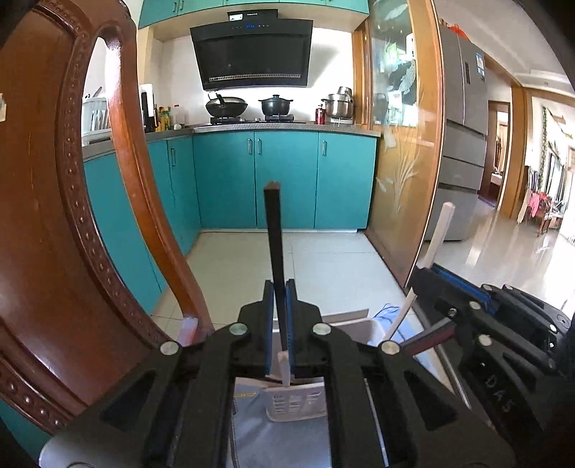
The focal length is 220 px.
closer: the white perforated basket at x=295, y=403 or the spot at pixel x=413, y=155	white perforated basket at x=295, y=403
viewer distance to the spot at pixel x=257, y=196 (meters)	1.519
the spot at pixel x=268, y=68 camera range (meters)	1.414
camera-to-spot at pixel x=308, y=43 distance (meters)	1.190
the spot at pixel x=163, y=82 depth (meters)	1.478
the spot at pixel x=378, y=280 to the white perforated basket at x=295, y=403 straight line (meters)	1.140
